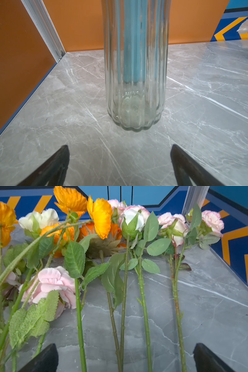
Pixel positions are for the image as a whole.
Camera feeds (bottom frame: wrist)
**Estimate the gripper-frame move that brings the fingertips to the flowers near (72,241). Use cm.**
It needs 8.3 cm left, 2.7 cm up and 15.6 cm forward.

